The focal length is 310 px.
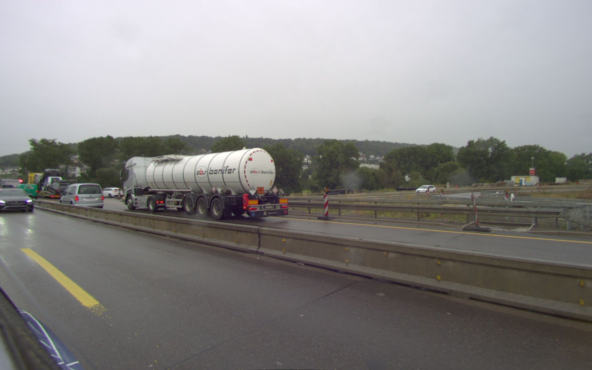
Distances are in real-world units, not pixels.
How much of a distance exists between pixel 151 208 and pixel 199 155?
5.22 m

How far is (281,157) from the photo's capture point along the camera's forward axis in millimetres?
14417

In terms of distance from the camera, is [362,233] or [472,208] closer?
[362,233]

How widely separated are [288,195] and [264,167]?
66.7 inches

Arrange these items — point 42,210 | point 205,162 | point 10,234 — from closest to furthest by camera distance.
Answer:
1. point 10,234
2. point 205,162
3. point 42,210

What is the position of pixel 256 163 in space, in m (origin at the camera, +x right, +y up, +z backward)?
(-1.53, 0.86, -13.26)

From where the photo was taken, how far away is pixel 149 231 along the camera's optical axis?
10403 millimetres

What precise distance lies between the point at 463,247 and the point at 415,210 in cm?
227

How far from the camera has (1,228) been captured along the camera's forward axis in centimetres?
1205

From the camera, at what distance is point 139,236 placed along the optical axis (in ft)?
34.7

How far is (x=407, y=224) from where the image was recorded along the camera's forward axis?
12.2 meters

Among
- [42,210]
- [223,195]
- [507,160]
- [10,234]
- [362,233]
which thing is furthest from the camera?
[42,210]

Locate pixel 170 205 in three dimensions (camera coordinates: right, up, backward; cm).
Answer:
(-684, -121, -1744)

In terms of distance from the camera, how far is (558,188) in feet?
223

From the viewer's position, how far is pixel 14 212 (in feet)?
66.3

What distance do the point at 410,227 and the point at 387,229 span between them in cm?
85

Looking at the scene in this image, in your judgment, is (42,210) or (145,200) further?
(42,210)

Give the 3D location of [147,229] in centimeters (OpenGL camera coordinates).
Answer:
(-486, -150, -1040)

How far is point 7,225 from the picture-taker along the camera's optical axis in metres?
13.2

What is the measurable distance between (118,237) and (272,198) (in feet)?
20.3

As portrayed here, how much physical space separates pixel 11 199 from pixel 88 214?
32.6 feet

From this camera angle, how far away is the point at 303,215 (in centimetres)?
1646

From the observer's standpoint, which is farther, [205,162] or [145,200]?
[145,200]
